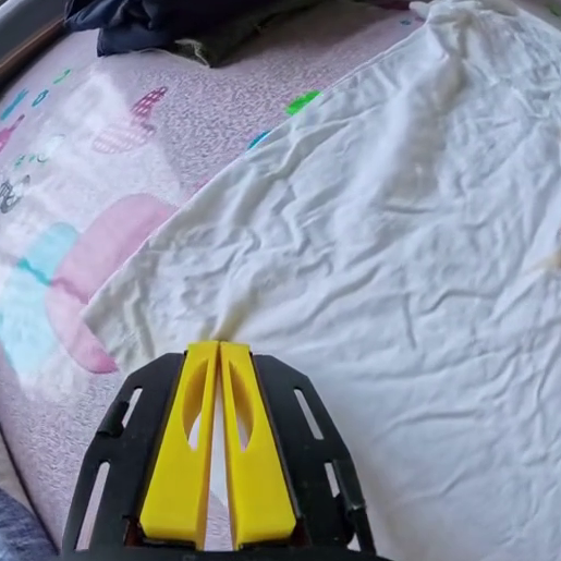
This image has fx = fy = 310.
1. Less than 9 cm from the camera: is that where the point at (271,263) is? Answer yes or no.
No.
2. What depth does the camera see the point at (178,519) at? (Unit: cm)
The camera is 5.0 cm from the point at (178,519).
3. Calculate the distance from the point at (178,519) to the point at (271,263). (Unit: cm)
12.7 cm
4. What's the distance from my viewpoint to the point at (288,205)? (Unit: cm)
The depth is 17.4 cm.
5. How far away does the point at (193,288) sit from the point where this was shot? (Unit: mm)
It's roughly 160 mm from the lens.
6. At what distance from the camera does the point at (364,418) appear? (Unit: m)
Estimated at 0.130 m.
